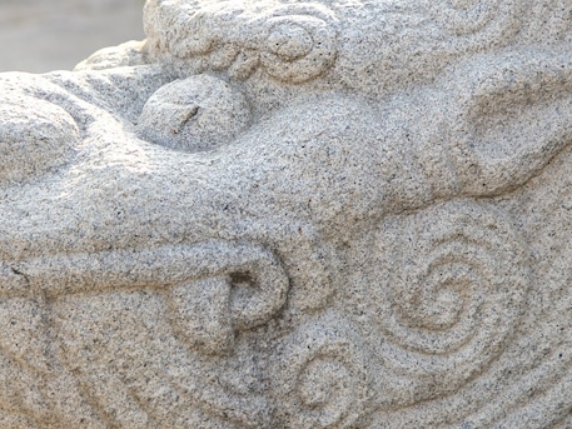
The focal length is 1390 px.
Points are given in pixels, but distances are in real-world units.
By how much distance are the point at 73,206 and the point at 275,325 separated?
25cm

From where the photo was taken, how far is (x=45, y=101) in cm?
146

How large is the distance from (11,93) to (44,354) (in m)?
0.28

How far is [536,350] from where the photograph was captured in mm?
1525

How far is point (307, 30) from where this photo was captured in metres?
1.48

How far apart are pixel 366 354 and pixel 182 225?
26 cm

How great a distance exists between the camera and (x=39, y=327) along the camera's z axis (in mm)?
1361

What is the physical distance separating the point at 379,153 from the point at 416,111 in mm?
64

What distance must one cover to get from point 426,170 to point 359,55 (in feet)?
0.47

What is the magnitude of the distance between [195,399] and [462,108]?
1.35ft

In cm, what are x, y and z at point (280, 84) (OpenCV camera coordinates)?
(-1, -14, 150)

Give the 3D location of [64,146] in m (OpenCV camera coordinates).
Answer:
(-0.23, -0.07, 1.42)

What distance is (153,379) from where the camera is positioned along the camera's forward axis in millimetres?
1381

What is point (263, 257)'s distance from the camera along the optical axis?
4.60ft

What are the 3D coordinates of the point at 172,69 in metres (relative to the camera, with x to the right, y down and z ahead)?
(-0.13, -0.17, 1.58)

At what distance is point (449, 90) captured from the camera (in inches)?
58.1

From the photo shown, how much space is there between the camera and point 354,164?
1.44 m

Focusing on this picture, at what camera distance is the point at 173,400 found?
1.39m
